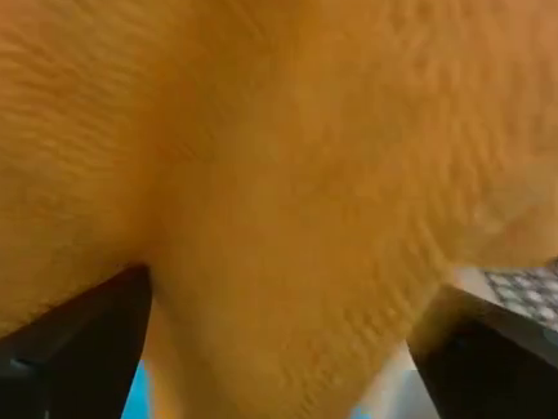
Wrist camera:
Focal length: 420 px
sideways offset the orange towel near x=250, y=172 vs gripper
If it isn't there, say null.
0.008m left
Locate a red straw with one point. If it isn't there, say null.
null
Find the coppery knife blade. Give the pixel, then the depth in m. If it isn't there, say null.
null
